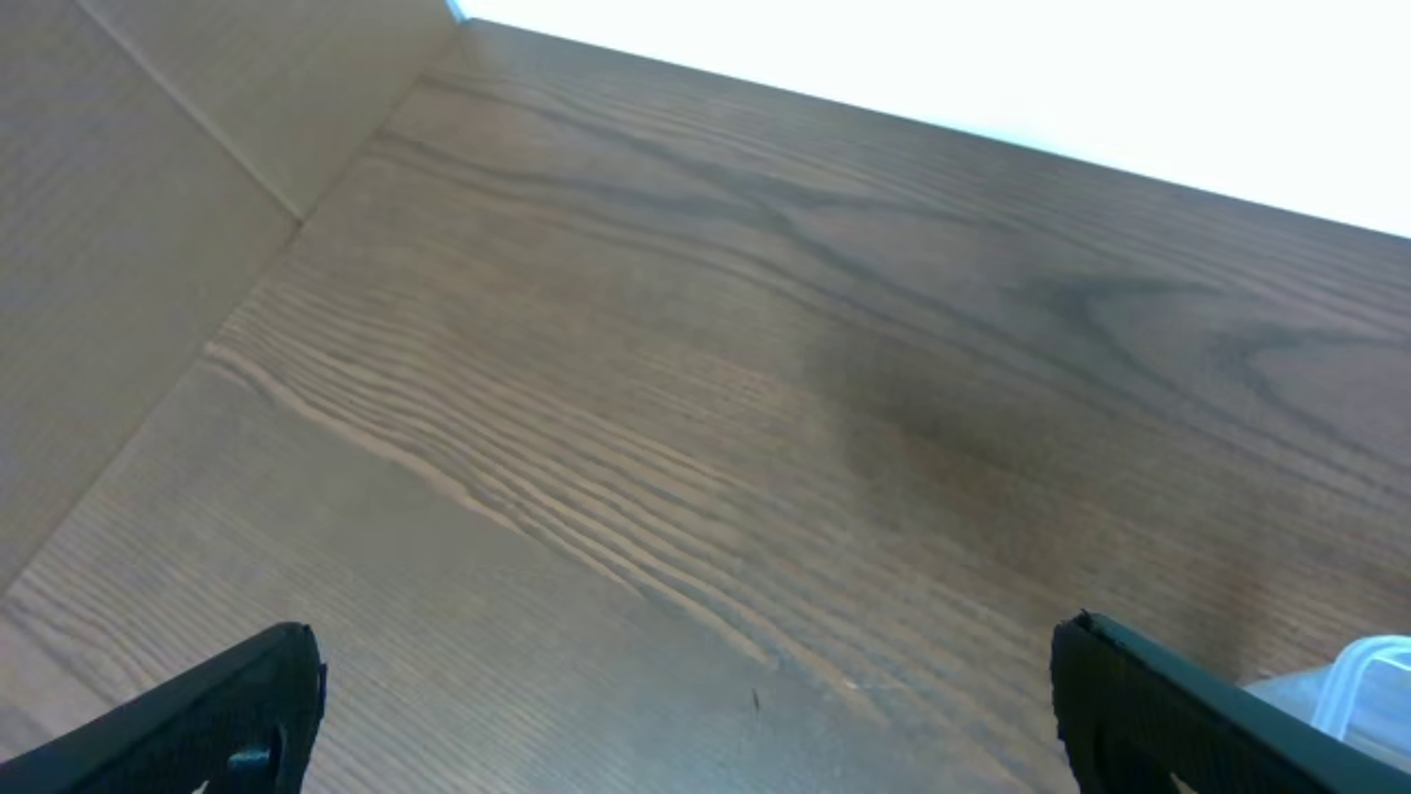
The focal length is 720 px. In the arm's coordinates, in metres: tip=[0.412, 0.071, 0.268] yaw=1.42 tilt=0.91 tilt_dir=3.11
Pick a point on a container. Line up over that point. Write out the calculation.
Container: at (1350, 695)
Spot straight below the gripper: (791, 718)
Error right in the image: about 0.178 m
Error up in the image: about 0.004 m
Image right, in the arm's axes = (cos(yaw), sin(yaw)) = (cos(1.42), sin(1.42)) = (0.150, 0.989)
Image up, in the arm's axes = (-sin(yaw), cos(yaw)) = (-0.989, 0.150)
Move = error right * image right + error up * image up = 0.178 * (0.150, 0.989) + 0.004 * (-0.989, 0.150) = (0.023, 0.177) m
Target = tip + move = (0.412, 0.071) + (0.023, 0.177) = (0.435, 0.248) m
Length of the move = sqrt(0.023^2 + 0.177^2) = 0.178 m
Lined up before the move (within 0.02 m)? 0.178 >= 0.02, so no
